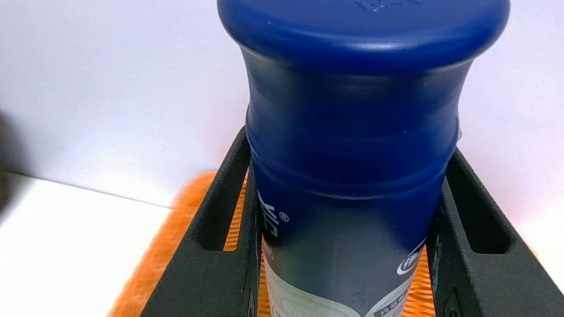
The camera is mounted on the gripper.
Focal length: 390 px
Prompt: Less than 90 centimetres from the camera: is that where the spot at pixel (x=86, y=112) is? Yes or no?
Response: yes

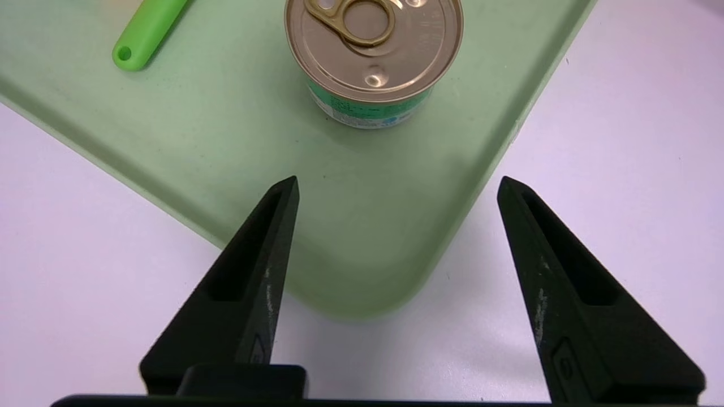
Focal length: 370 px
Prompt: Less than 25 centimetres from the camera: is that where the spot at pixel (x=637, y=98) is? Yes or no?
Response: yes

